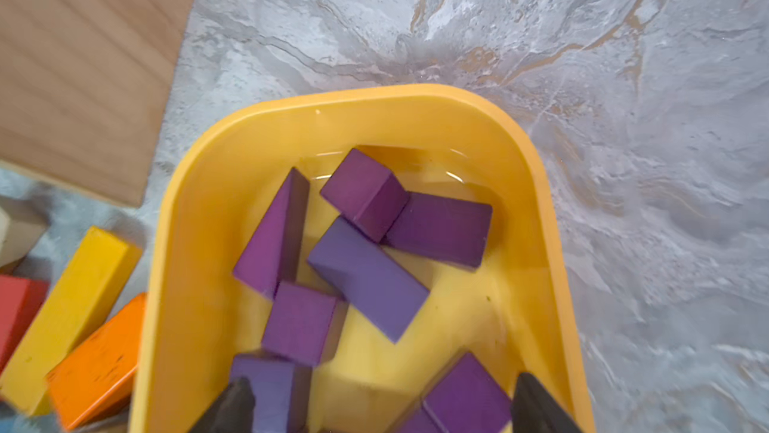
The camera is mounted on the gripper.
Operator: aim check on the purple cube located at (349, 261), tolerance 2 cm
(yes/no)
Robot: no
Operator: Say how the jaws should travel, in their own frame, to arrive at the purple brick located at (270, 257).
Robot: left: 5.3 cm, down: 3.7 cm, forward: 9.7 cm
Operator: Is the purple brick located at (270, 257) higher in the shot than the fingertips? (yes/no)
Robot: yes
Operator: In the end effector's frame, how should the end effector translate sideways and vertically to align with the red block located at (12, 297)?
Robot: left: 20.8 cm, down: 7.4 cm
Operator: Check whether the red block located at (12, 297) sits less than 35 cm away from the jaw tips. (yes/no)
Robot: yes
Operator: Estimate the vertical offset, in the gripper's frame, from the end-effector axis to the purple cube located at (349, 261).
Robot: down: 4.4 cm
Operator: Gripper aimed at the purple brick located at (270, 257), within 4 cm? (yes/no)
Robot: no
